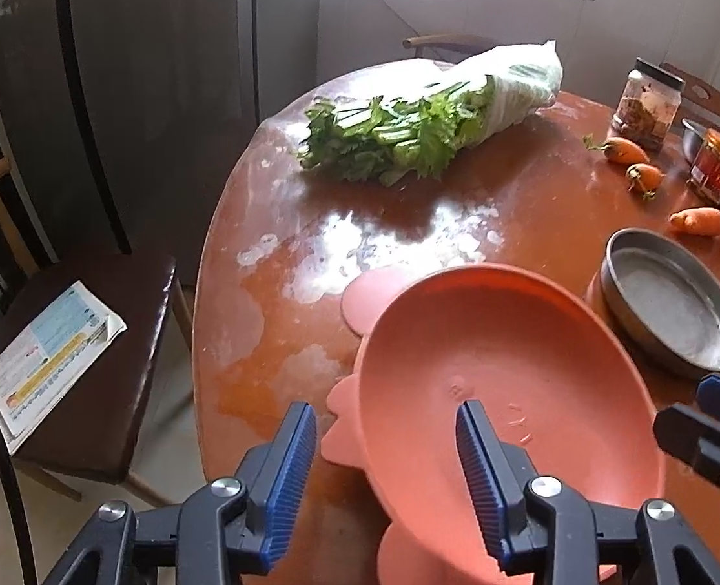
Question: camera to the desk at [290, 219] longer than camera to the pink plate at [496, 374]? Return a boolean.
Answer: true

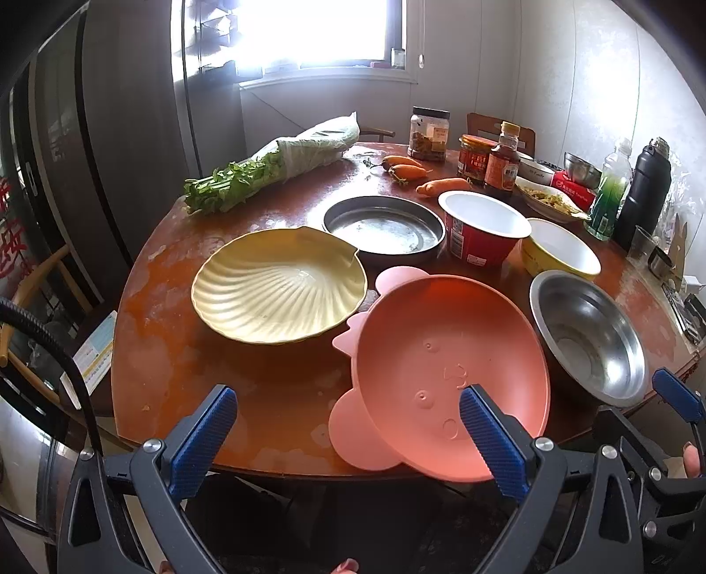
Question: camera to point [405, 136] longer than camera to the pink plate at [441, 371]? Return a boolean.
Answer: true

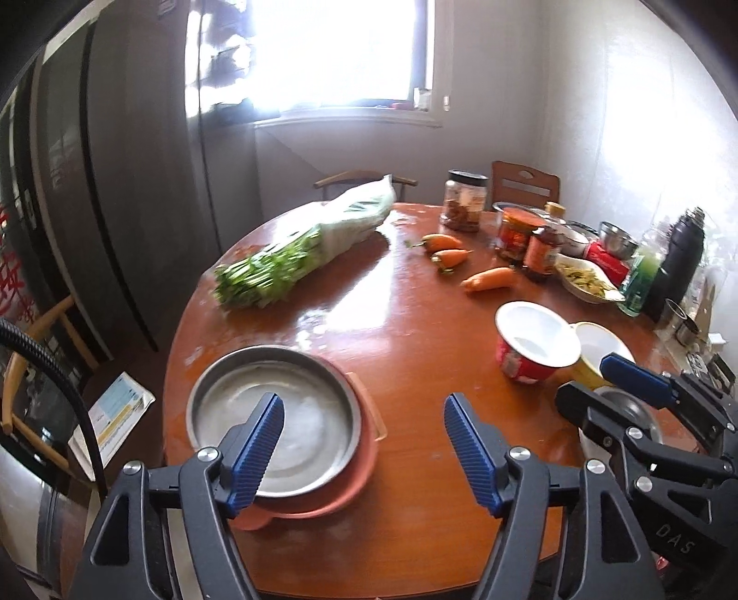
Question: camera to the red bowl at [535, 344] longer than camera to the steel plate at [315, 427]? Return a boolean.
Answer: true

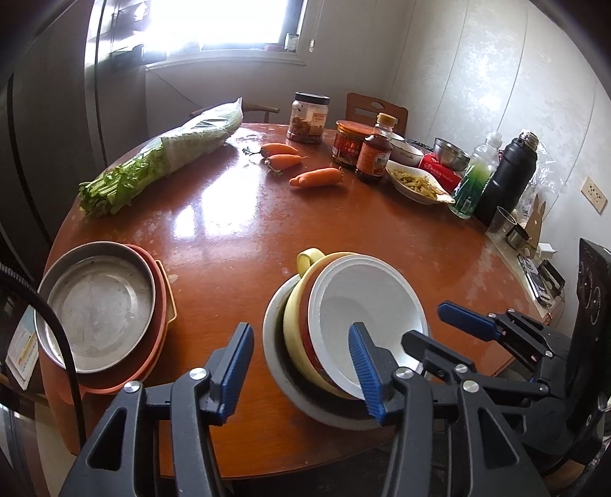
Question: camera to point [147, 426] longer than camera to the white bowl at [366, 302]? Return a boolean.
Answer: false

